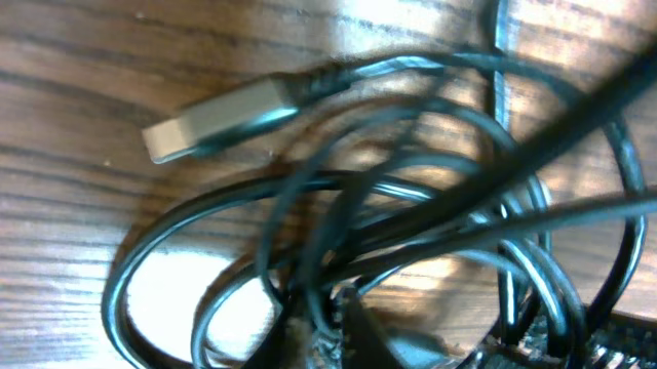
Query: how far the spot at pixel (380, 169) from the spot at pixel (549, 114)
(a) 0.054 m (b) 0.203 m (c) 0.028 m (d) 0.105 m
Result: a
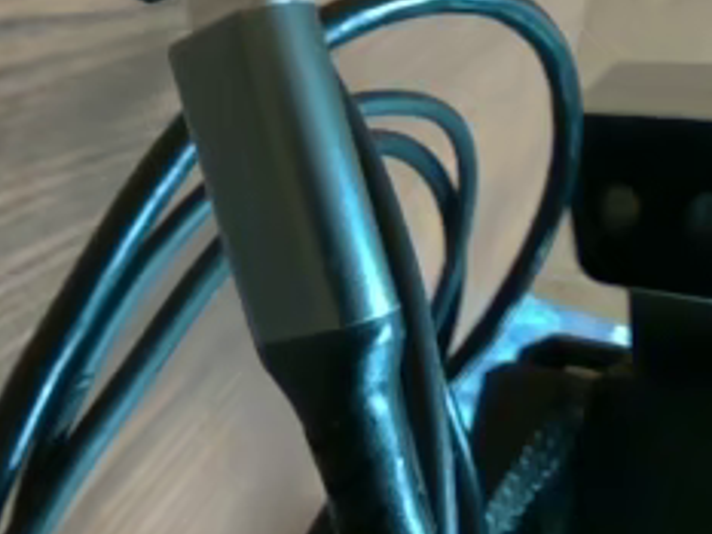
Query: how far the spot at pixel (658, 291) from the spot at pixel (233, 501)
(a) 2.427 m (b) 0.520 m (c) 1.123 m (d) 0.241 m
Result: d
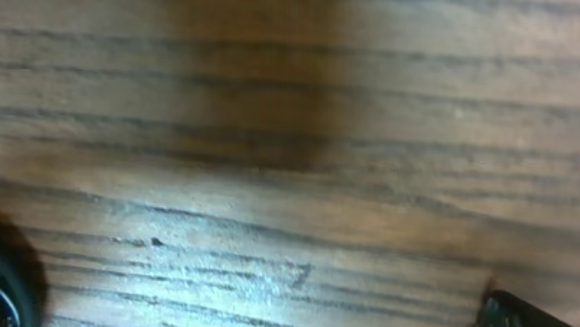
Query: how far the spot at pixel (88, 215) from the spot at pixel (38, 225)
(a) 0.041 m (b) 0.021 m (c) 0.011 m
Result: c
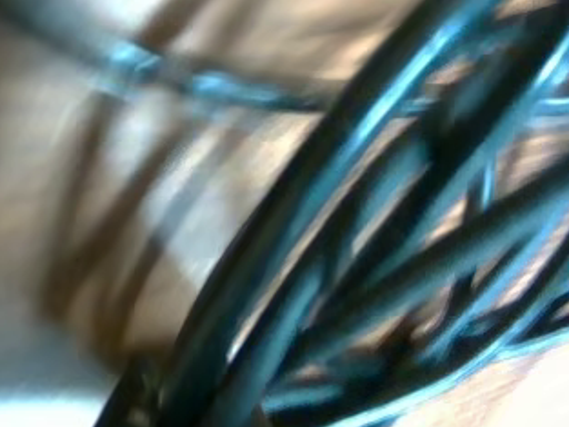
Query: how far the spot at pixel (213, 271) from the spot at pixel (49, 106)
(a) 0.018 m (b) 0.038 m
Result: b
